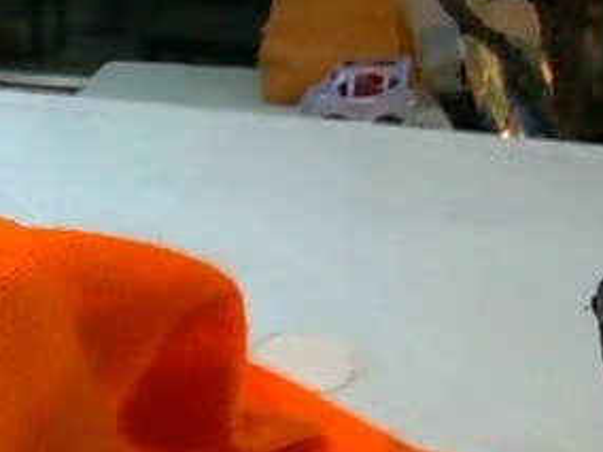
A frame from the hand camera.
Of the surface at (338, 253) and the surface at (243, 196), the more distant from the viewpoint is the surface at (243, 196).
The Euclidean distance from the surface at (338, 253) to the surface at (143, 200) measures 13.7 cm.
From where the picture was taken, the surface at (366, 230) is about 53.5 cm away.
